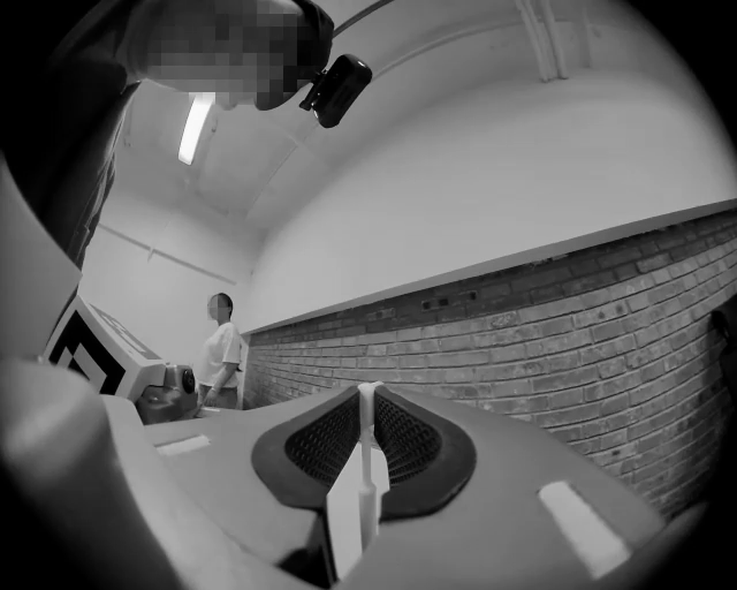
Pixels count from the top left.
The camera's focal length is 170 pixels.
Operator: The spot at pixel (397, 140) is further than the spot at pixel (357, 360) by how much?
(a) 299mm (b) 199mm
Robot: b
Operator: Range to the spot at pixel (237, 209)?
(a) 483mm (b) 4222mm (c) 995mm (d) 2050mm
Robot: d
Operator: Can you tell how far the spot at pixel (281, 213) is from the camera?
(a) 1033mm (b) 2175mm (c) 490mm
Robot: b
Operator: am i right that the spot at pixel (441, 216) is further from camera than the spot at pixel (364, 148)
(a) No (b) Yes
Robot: a
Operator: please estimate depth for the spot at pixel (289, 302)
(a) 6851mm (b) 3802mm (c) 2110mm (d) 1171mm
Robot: d
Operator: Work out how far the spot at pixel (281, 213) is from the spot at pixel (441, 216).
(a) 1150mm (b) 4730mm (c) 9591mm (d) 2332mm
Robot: d
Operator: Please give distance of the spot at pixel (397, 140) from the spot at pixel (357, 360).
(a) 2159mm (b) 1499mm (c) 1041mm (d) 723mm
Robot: b
